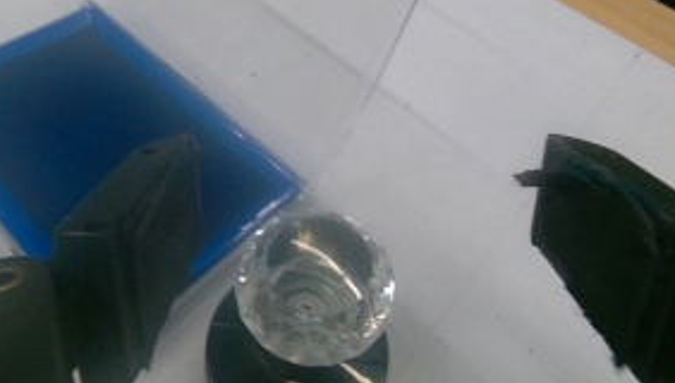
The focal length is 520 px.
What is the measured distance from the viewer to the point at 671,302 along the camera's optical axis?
2.79 inches

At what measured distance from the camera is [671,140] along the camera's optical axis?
259 millimetres

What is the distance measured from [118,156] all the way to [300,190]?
0.220 ft

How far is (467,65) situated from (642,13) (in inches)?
7.05

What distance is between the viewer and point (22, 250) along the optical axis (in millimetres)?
163

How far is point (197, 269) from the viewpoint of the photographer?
0.549ft

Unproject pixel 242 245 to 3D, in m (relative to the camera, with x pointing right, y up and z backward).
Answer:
(-0.032, -0.018, -0.176)

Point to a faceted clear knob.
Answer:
(314, 286)

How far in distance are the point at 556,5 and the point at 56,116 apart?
27.9 centimetres

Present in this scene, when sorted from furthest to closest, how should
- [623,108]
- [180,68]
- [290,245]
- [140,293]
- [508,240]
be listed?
[623,108]
[180,68]
[508,240]
[290,245]
[140,293]

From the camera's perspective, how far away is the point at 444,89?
0.253 metres

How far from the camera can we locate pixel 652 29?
1.128 ft

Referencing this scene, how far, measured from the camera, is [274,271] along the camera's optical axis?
11.3 centimetres

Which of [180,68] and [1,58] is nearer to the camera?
[1,58]

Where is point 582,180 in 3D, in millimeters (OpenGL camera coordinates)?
(41, 2, -87)

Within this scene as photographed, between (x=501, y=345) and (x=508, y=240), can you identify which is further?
(x=508, y=240)

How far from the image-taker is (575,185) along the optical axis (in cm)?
8.9

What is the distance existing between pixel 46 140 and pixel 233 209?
0.074 meters
